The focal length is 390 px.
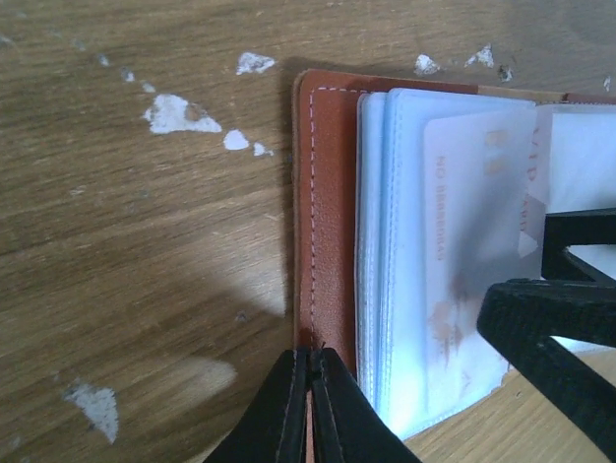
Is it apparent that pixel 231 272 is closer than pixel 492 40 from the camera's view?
Yes

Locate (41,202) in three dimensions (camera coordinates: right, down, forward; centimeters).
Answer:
(-4.5, -0.5, 6.4)

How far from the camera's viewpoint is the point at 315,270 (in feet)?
0.30

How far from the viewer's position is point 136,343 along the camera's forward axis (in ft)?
0.25

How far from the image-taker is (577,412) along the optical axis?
8.7cm

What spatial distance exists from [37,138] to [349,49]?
0.07 metres

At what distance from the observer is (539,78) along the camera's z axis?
0.425 feet

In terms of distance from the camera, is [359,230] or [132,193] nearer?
[132,193]

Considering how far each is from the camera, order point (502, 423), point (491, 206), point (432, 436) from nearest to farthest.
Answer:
point (491, 206) < point (432, 436) < point (502, 423)

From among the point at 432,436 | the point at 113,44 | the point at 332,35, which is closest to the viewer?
the point at 113,44

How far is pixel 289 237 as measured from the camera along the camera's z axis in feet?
0.30

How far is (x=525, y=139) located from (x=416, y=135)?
0.04 m

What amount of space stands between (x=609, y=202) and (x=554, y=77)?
52 mm

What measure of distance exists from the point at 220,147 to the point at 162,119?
12mm

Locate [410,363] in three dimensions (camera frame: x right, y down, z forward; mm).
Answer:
(28, 36, 106)

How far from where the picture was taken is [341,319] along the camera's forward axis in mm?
99

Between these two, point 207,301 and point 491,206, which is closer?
point 207,301

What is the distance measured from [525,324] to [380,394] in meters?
0.04

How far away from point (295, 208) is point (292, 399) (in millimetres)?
40

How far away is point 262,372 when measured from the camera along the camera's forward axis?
93 millimetres

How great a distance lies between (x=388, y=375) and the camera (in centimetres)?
10.3

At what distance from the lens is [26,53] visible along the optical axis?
0.06 metres

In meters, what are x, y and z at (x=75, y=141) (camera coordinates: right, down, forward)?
(-0.040, -0.015, 0.065)
